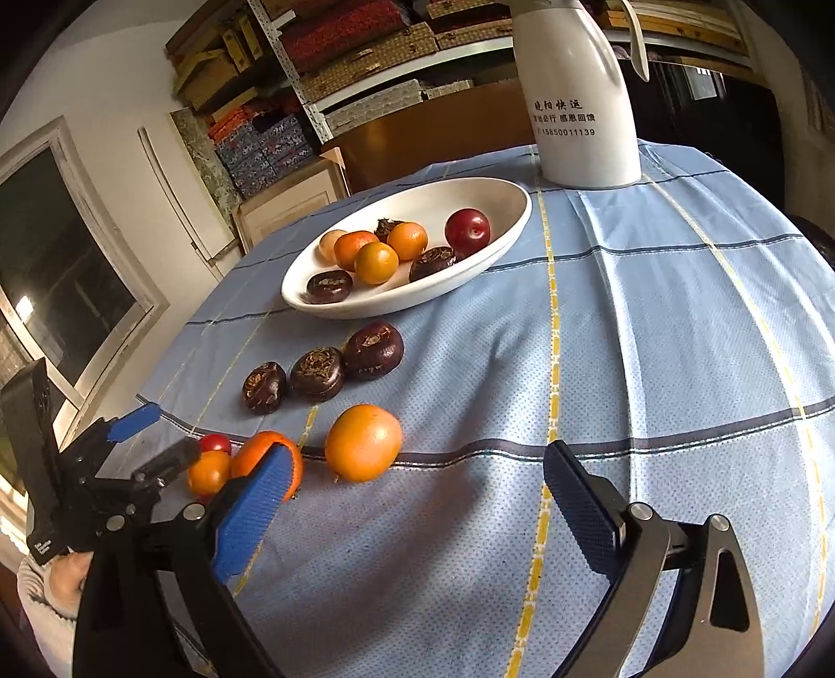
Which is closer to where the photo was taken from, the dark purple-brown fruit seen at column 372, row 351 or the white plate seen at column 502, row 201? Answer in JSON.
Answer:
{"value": "dark purple-brown fruit"}
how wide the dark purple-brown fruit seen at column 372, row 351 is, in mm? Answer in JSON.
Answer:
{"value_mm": 41}
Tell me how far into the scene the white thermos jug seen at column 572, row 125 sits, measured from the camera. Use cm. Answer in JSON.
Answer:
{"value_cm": 26.0}
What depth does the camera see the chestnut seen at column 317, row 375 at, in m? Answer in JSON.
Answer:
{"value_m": 0.206}
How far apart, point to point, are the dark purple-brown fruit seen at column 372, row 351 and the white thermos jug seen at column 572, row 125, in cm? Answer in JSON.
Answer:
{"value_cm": 32.8}
